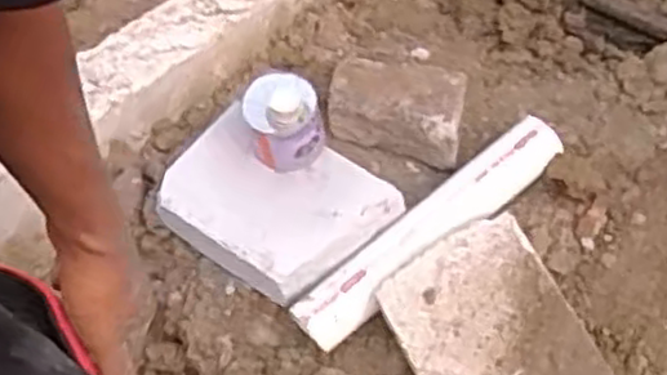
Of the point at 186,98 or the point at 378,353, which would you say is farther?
the point at 186,98

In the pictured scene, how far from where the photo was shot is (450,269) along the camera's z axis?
1033mm

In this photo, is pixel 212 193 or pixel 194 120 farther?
pixel 194 120

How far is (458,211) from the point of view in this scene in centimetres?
111.4

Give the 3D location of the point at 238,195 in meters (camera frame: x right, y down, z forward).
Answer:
(-0.123, 0.010, 1.133)

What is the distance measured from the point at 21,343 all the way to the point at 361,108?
782mm

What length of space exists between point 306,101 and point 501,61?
43.3cm

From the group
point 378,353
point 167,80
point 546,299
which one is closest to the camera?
point 546,299

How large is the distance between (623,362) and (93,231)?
2.415 feet

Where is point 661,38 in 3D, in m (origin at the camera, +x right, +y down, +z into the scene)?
(0.492, -0.225, 1.301)

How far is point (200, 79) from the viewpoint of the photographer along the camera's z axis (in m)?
1.351

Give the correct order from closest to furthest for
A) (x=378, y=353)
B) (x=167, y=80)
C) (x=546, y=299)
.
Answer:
(x=546, y=299), (x=378, y=353), (x=167, y=80)

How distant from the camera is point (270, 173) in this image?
114.0cm

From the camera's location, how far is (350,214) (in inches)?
43.79

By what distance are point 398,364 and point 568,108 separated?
0.478m

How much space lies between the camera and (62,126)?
45.7 centimetres

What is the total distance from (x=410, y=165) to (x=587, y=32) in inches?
14.36

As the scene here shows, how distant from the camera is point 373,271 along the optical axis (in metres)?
1.093

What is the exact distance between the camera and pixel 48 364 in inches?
21.02

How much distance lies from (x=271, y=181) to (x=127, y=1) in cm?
78.1

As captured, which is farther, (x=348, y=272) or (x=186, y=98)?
(x=186, y=98)

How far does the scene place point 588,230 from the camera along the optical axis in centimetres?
113.0

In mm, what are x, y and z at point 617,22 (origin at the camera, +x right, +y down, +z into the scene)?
(438, -255, 1342)
